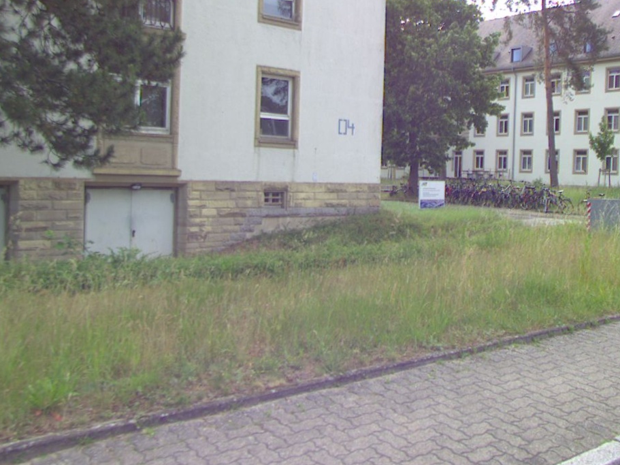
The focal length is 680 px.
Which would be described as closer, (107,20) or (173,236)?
(107,20)

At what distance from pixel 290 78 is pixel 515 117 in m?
50.0

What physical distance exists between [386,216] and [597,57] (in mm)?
46034

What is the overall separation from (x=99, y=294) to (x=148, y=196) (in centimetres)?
1193

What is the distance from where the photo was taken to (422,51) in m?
32.9

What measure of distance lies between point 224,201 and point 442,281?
41.0 feet

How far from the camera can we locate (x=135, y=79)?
11.3 metres

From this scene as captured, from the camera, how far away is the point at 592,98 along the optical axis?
5831cm

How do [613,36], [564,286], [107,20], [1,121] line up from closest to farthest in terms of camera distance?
[564,286]
[1,121]
[107,20]
[613,36]

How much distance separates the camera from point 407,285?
6868mm

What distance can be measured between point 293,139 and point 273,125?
345 cm

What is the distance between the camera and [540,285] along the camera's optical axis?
277 inches

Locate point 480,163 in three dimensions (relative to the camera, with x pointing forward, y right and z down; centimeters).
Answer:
(6904, 1772, -691)

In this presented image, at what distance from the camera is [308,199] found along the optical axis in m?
20.6

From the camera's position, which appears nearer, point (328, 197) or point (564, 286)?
point (564, 286)

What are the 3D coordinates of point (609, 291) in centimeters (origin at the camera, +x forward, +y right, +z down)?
(701, 316, 60)

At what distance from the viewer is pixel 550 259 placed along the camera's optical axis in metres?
8.33

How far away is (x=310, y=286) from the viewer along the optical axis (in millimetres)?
6881

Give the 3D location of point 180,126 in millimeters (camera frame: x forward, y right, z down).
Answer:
(17987, -3435, -2701)

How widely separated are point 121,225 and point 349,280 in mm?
11754

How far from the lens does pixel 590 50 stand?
157ft

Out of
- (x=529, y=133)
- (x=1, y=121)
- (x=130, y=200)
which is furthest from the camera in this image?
(x=529, y=133)

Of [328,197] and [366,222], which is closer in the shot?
[366,222]
